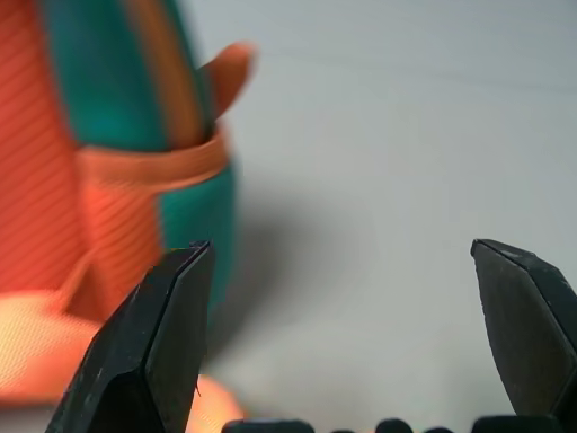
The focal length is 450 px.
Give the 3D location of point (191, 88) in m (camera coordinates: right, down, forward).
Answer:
(-0.030, -0.040, 0.140)

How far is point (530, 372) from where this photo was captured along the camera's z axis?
0.086 m

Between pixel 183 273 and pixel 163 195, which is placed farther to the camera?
pixel 163 195

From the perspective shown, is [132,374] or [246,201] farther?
[246,201]

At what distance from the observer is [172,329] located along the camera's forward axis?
90mm

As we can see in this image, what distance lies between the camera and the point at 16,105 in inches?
5.44

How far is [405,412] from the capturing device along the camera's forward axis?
0.595 ft

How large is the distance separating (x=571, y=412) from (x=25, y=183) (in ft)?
0.535

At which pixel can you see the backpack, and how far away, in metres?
(58,129), 0.144 metres

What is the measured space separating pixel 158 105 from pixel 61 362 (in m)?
0.096

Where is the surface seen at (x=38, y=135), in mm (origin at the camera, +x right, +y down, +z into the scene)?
(-79, -25, 144)

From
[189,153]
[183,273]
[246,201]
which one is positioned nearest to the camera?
[183,273]

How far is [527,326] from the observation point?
0.089m

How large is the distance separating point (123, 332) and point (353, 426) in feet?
0.418

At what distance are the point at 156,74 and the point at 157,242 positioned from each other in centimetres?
5.5

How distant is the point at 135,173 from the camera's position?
0.466ft

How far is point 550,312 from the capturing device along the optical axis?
0.082 metres

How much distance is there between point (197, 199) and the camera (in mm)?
151
